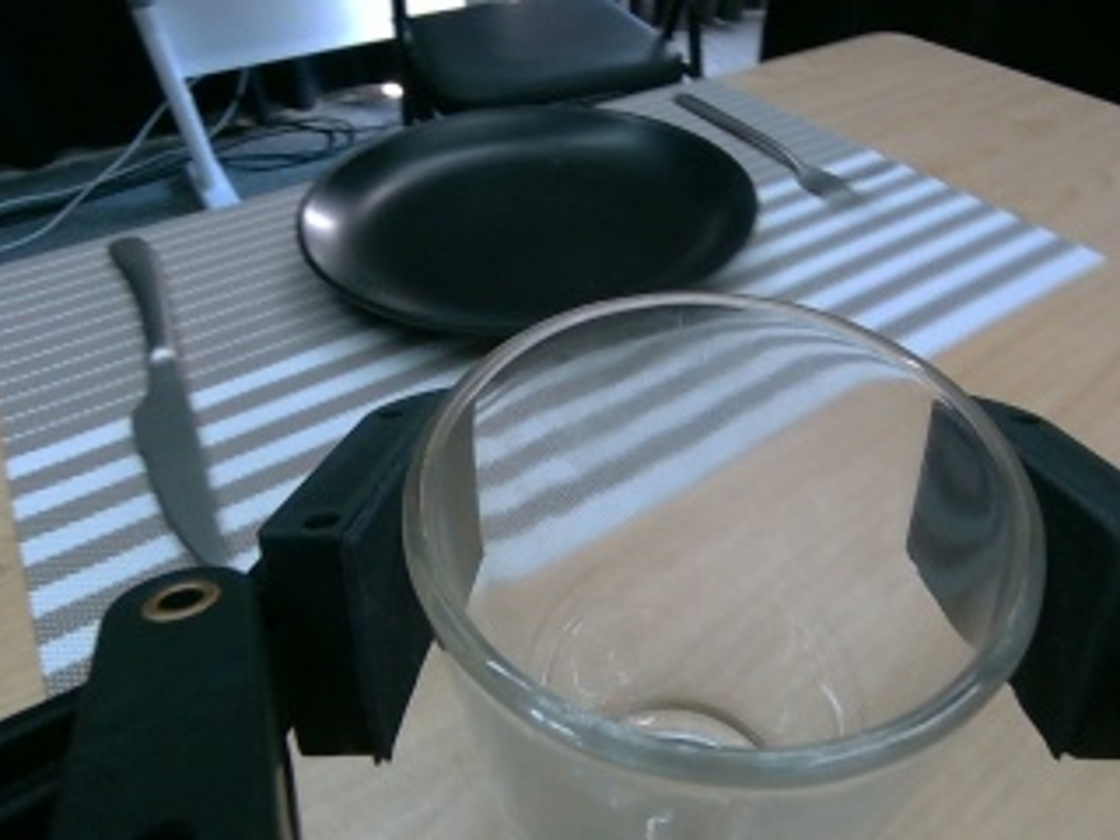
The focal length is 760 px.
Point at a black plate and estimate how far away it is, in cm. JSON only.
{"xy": [509, 215], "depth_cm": 38.0}
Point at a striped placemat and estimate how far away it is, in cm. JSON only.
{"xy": [922, 260], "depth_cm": 37.0}
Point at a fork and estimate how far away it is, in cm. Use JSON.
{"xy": [820, 183], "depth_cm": 42.4}
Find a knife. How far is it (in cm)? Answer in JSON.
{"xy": [166, 432], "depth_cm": 27.6}
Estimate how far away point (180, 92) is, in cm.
143.9
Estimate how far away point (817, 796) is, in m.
0.061
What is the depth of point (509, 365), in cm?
9.7
